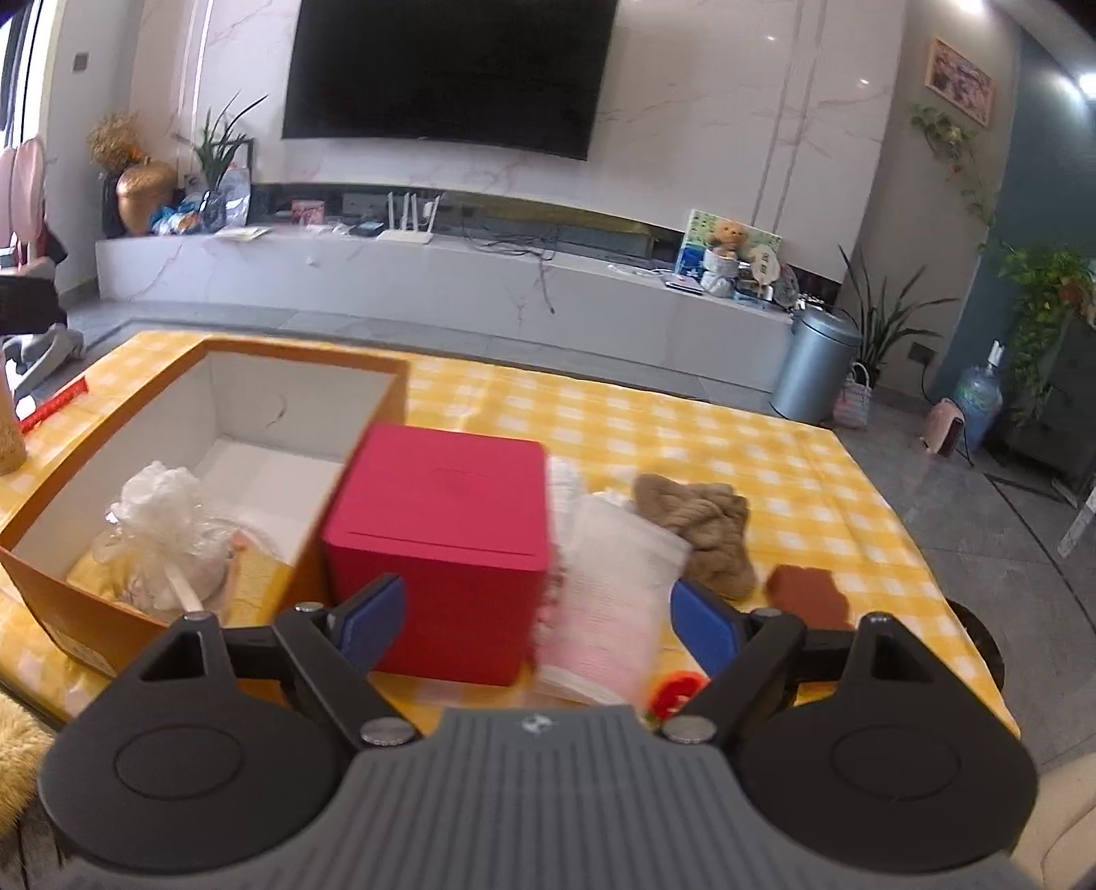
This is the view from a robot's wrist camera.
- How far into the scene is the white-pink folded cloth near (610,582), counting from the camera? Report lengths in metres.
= 0.335
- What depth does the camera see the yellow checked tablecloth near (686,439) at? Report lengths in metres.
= 0.601
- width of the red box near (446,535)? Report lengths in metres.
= 0.113
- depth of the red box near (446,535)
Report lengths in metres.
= 0.252
